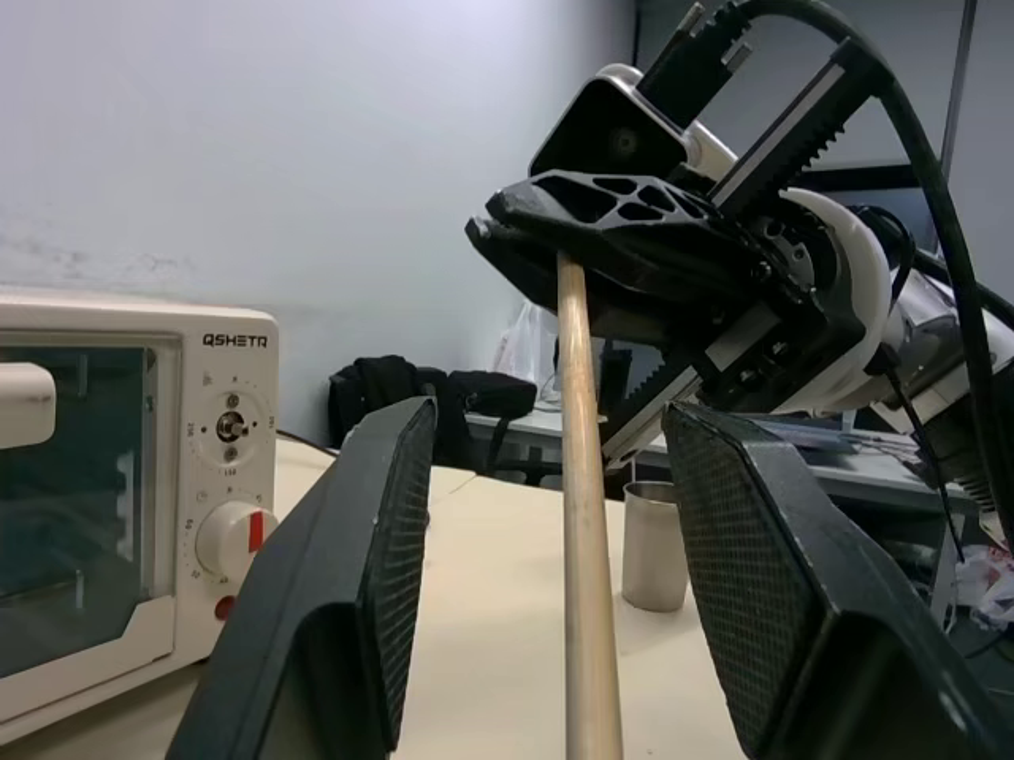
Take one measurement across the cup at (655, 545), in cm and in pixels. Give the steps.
Physical size ~ 9.5 cm
Edges: (655, 482), (655, 611)
Apparent size = 611 - 482 = 129 px
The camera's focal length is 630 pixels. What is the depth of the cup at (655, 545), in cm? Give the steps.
Depth = focal length * physical size / apparent size = 630 * 9.5 / 129 = 46.4 cm
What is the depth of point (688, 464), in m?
0.094
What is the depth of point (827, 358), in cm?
17.2
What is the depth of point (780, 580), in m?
0.064
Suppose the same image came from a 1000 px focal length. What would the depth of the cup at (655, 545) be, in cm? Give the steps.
Depth = focal length * physical size / apparent size = 1000 * 9.5 / 129 = 73.6 cm
